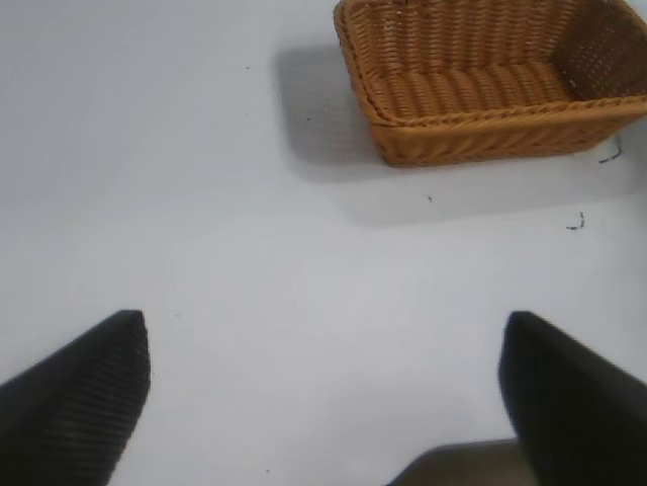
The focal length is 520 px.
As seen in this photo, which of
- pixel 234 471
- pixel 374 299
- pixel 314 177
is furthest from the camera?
pixel 314 177

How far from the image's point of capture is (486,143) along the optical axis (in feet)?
1.34

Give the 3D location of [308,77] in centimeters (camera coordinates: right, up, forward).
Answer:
(-2.1, 14.8, 51.0)

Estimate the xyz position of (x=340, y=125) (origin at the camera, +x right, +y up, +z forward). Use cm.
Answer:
(0.9, 9.4, 47.1)

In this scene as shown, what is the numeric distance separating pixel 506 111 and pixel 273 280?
20.4cm

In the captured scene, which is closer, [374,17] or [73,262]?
[73,262]

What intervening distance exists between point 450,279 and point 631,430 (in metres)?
0.30

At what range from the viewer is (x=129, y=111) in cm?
47.2

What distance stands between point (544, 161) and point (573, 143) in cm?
2.7

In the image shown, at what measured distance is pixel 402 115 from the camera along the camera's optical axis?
0.47 meters

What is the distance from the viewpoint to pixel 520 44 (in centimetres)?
50.7

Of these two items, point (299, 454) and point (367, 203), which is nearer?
point (299, 454)

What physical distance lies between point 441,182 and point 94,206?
27.8 cm

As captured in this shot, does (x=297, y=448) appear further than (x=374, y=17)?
No

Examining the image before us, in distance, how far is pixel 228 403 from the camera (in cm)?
32.4

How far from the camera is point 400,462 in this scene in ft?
1.00

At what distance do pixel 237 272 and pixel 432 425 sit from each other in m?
0.17

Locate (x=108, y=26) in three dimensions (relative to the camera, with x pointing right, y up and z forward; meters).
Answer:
(-0.227, 0.208, 0.539)

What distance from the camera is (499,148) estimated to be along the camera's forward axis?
0.42 meters

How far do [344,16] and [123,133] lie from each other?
214 mm

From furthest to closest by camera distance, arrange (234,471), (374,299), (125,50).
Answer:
(125,50) → (374,299) → (234,471)

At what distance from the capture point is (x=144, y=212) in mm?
409

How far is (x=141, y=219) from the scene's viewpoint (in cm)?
40.5
